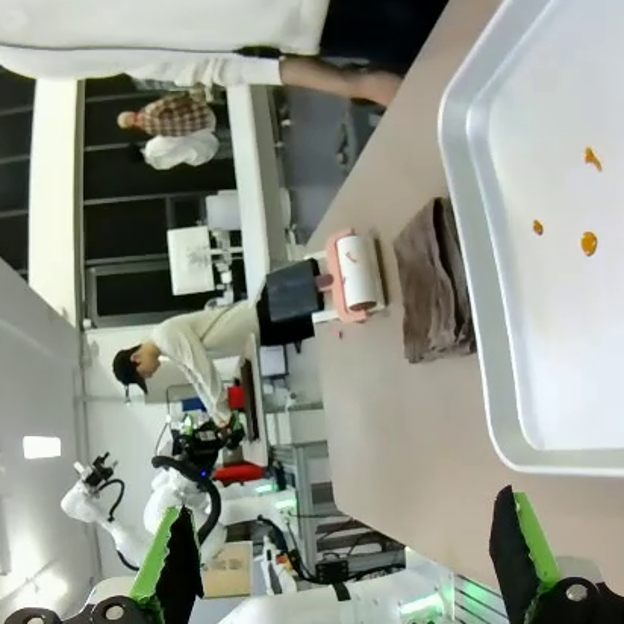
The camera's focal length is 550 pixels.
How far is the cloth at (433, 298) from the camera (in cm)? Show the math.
Real size ≈ 16.3 cm
Edges: (422, 211), (441, 357)
Size in pixels = √((441 - 422)² + (357 - 211)²) = 147 px
Distance = focal length × real size / size in pixels = 550 × 16.3 / 147 = 61.0 cm
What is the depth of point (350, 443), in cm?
100.9
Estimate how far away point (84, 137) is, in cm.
619.1
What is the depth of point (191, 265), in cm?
548.4
